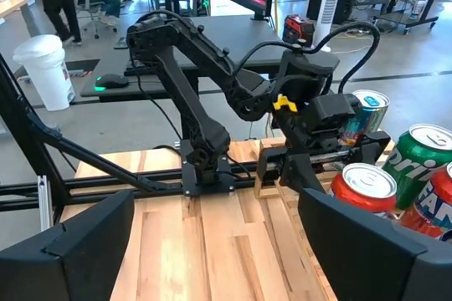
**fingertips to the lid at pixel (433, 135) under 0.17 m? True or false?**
False

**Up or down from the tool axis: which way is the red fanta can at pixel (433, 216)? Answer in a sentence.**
In the end effector's frame, pointing straight at the red fanta can at pixel (433, 216) requires the gripper to move down.

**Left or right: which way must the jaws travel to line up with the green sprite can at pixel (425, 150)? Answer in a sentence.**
With respect to the fingers, the green sprite can at pixel (425, 150) is located on the right.

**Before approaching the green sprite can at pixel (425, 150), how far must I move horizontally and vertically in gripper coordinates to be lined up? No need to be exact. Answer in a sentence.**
To line the gripper up with the green sprite can at pixel (425, 150) in its own frame, it should move 0.28 m to the right and 0.06 m down.

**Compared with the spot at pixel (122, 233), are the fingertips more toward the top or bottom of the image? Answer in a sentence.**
The fingertips are closer to the top edge than the spot at pixel (122, 233).

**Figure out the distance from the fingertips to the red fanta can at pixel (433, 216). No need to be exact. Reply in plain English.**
Distance from the fingertips to the red fanta can at pixel (433, 216): 0.35 m.

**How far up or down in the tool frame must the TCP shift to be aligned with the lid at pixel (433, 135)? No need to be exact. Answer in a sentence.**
The up/down offset of the lid at pixel (433, 135) from the tool axis, in the gripper's frame, is 0.05 m down.

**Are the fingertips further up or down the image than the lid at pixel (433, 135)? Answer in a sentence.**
The fingertips are further down in the image.

